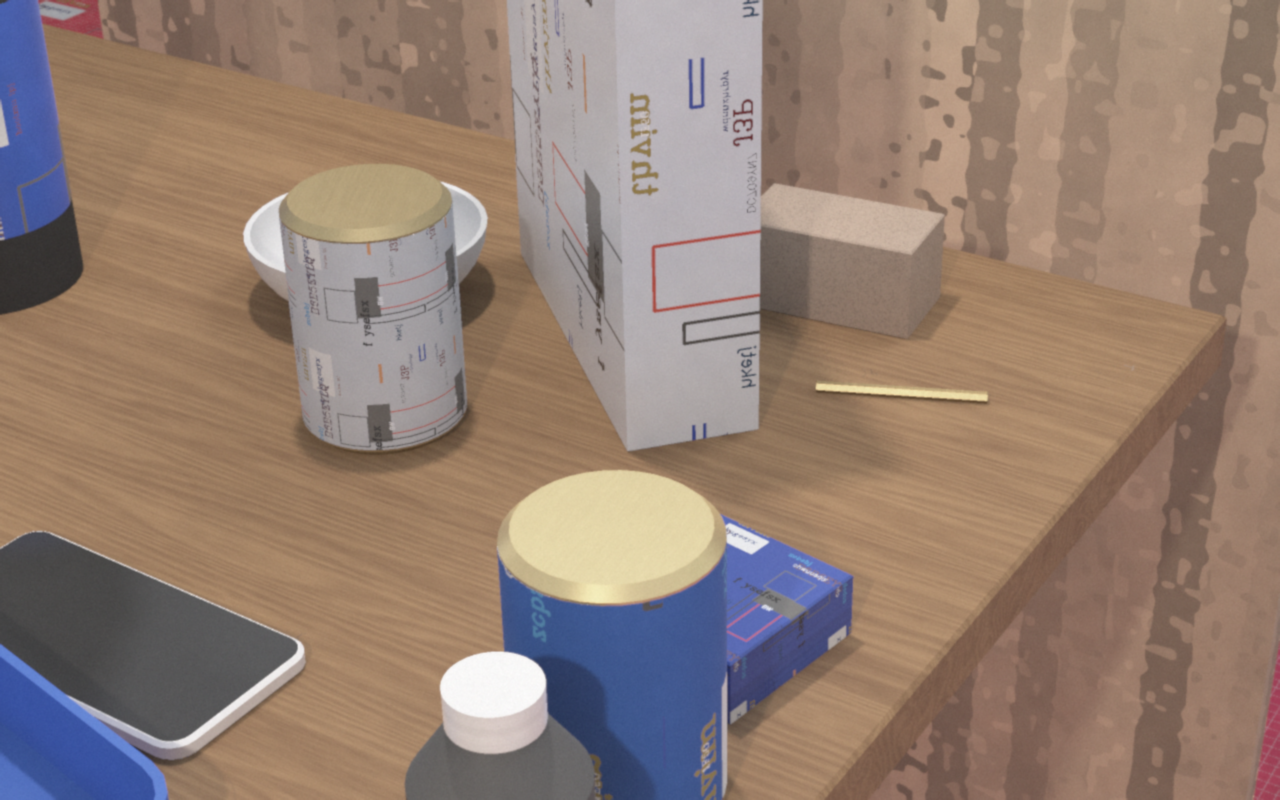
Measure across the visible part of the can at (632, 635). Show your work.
Physical size: about 7.2 cm
Endpoints: (503, 635), (726, 635)
Size in the image = 726 - 503 = 223 px
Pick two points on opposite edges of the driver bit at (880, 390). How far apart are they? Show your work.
Physical size: about 7.7 cm
Endpoints: (816, 386), (987, 397)
Size in the image = sqrt((987 - 816)^2 + (397 - 386)^2) = 171 px
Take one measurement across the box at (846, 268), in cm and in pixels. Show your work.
Physical size: about 6.3 cm
Endpoints: (836, 324), (859, 199)
Size in the image = sqrt((859 - 836)^2 + (324 - 199)^2) = 127 px
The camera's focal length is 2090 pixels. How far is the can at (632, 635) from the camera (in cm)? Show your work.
Depth = focal length * physical size / size in the image = 2090 * 7.2 / 223 = 67.5 cm
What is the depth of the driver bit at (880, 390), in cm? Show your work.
Depth = focal length * physical size / size in the image = 2090 * 7.7 / 171 = 94.1 cm
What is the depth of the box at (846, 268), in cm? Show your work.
Depth = focal length * physical size / size in the image = 2090 * 6.3 / 127 = 103.7 cm
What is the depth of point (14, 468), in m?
0.92
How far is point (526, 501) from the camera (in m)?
0.69
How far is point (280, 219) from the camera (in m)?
0.89
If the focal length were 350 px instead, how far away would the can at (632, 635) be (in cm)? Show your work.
Depth = focal length * physical size / size in the image = 350 * 7.2 / 223 = 11.3 cm
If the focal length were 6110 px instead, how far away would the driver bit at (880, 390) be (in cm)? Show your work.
Depth = focal length * physical size / size in the image = 6110 * 7.7 / 171 = 275.1 cm
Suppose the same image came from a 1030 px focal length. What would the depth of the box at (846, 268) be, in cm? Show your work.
Depth = focal length * physical size / size in the image = 1030 * 6.3 / 127 = 51.1 cm
